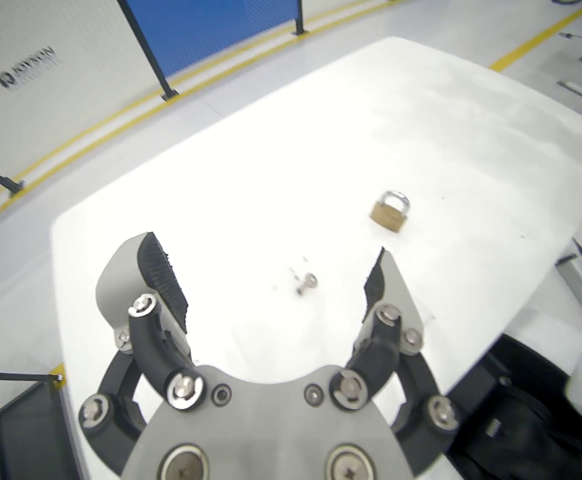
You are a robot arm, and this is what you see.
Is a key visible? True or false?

true

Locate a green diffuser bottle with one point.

not in frame

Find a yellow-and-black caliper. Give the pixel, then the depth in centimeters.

yellow-and-black caliper not visible

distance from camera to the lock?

about 28.4 centimeters

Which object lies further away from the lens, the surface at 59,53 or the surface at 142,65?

the surface at 142,65

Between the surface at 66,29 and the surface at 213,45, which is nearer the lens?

the surface at 66,29

